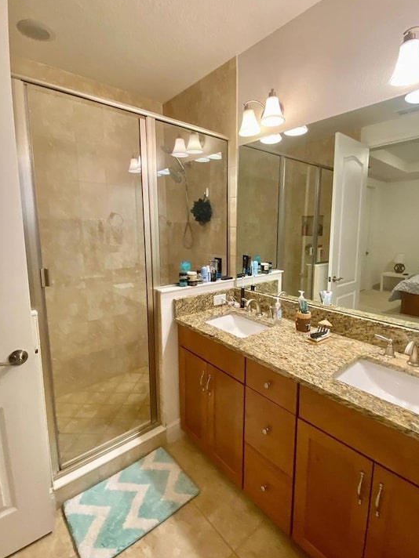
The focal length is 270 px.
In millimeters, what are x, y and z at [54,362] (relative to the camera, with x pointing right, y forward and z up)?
(-1020, 1903, -544)

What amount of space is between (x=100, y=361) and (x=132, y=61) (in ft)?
7.58

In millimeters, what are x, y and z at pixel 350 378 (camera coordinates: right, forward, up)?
(621, 1197, -434)

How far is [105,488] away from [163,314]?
1.00m

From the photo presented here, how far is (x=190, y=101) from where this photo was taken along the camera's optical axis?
220 centimetres

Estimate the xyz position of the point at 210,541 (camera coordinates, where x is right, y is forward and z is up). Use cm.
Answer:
(1, 134, -121)

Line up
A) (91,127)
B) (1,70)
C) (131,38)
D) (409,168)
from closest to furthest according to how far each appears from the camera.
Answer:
(1,70)
(409,168)
(131,38)
(91,127)

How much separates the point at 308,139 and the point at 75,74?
70.6 inches

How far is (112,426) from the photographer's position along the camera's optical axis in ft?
6.40

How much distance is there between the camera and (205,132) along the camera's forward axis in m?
1.90

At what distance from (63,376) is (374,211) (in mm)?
2328

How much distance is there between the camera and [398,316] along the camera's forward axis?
129 centimetres

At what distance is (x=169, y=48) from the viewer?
172 centimetres

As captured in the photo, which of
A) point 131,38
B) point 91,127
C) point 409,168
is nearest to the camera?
point 409,168

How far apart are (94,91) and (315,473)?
2.79 metres

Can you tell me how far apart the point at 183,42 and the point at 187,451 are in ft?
8.57

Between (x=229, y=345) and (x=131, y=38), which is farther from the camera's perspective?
(x=131, y=38)

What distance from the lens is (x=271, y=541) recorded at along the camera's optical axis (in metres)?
1.32

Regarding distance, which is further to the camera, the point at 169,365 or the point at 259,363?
the point at 169,365

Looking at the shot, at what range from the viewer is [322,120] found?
1443 millimetres

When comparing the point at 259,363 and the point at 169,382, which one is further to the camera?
the point at 169,382

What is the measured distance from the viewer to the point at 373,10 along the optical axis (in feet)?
3.84

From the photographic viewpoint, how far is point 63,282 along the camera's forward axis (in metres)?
2.13
